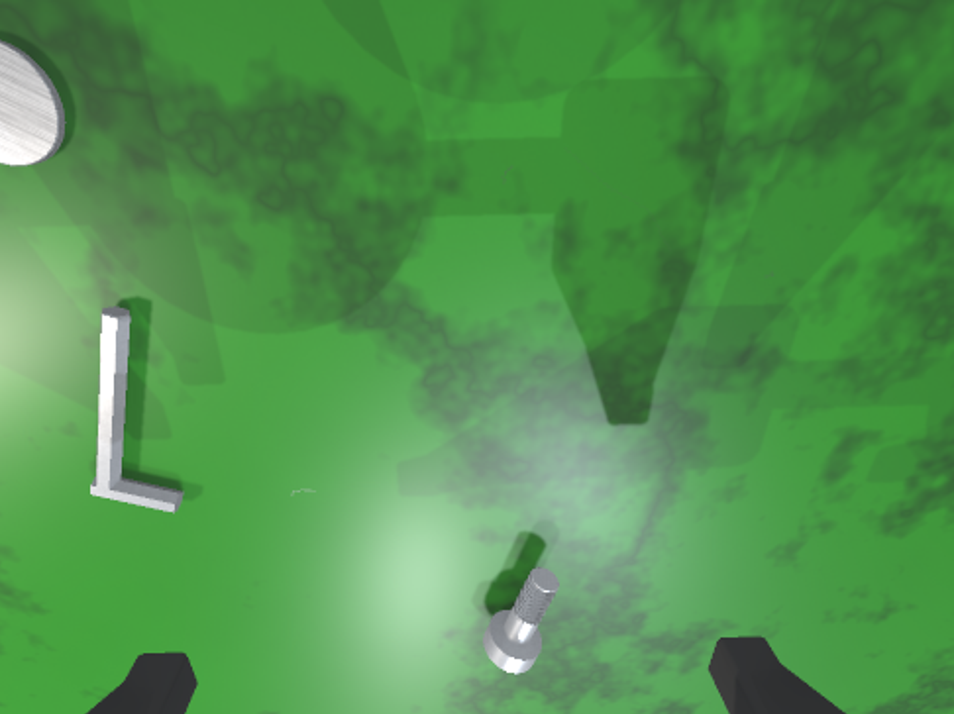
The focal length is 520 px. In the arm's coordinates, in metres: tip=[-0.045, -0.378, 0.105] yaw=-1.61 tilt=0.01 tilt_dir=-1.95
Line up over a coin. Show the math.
Coin: at (2, 102)
Spot straight below the gripper: (449, 517)
Error right in the image ≈ -0.073 m
Error up in the image ≈ 0.095 m
Image right, in the arm's axes = (cos(yaw), sin(yaw)) = (cos(-1.61), sin(-1.61)) = (-0.039, -0.999)
Image up, in the arm's axes = (-sin(yaw), cos(yaw)) = (0.999, -0.039)
Move = error right × image right + error up × image up = -0.073 × (-0.039, -0.999) + 0.095 × (0.999, -0.039) = (0.098, 0.069) m
Goal = tip + move = (-0.045, -0.378) + (0.098, 0.069) = (0.053, -0.309) m
Length of the move = √(0.098² + 0.069²) = 0.120 m
Lined up before the move (within 0.02 m)? 0.120 ≥ 0.02, so no
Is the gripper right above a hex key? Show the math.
Hex key: at (114, 422)
Spot straight below the gripper: (449, 517)
Error right in the image ≈ -0.072 m
Error up in the image ≈ 0.034 m
Image right, in the arm's axes = (cos(yaw), sin(yaw)) = (cos(-1.61), sin(-1.61)) = (-0.039, -0.999)
Image up, in the arm's axes = (-sin(yaw), cos(yaw)) = (0.999, -0.039)
Move = error right × image right + error up × image up = -0.072 × (-0.039, -0.999) + 0.034 × (0.999, -0.039) = (0.037, 0.071) m
Goal = tip + move = (-0.045, -0.378) + (0.037, 0.071) = (-0.008, -0.307) m
Length of the move = √(0.037² + 0.071²) = 0.080 m
Lined up (within 0.02 m)? 0.080 ≥ 0.02, so no
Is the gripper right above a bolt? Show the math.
Bolt: at (517, 630)
Spot straight below the gripper: (449, 517)
Error right in the image ≈ 0.017 m
Error up in the image ≈ -0.029 m
Image right, in the arm's axes = (cos(yaw), sin(yaw)) = (cos(-1.61), sin(-1.61)) = (-0.039, -0.999)
Image up, in the arm's axes = (-sin(yaw), cos(yaw)) = (0.999, -0.039)
Move = error right × image right + error up × image up = 0.017 × (-0.039, -0.999) + (-0.029) × (0.999, -0.039) = (-0.030, -0.016) m
Goal = tip + move = (-0.045, -0.378) + (-0.030, -0.016) = (-0.075, -0.394) m
Length of the move = √((-0.030)² + (-0.016)²) = 0.034 m
Lined up (within 0.02 m)? 0.034 ≥ 0.02, so no
